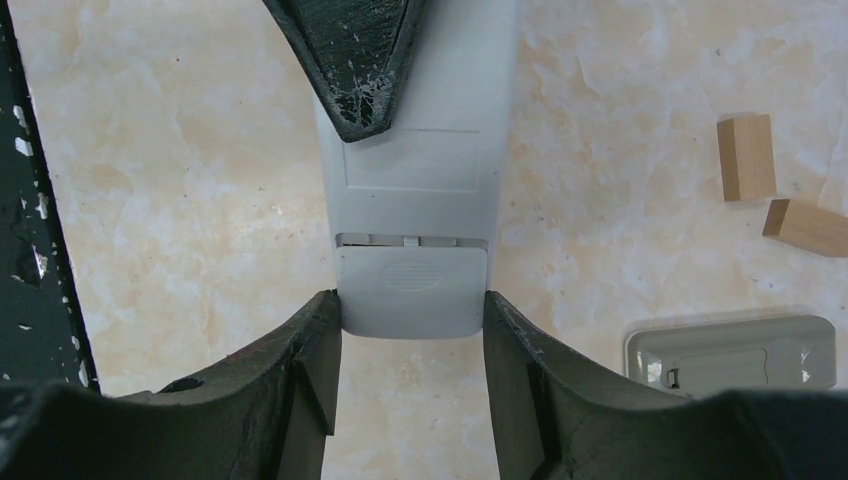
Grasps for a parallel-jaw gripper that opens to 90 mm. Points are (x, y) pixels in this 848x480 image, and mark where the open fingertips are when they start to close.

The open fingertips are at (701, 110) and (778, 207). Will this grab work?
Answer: No

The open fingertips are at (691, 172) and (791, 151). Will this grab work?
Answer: Yes

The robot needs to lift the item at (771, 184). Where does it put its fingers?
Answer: [[705, 166], [776, 153]]

